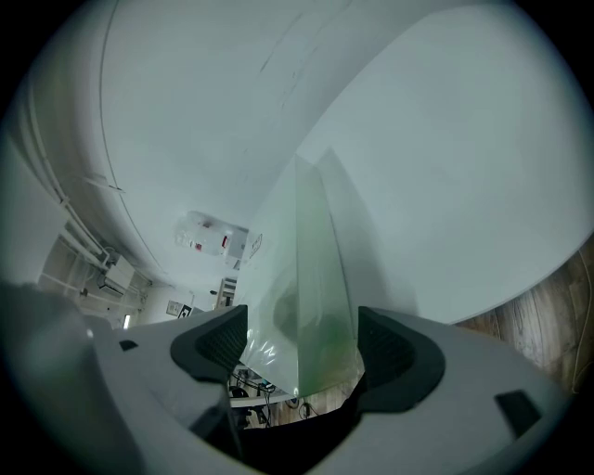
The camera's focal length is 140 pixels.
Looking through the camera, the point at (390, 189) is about 0.140 m away.
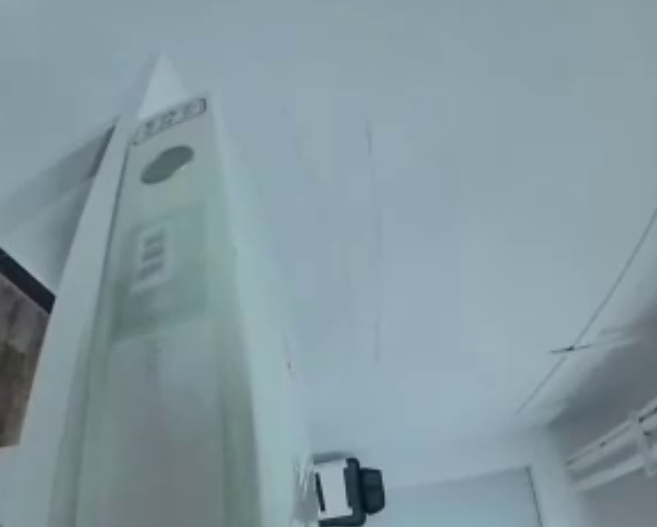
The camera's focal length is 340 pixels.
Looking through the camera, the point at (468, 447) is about 2.651 m away.
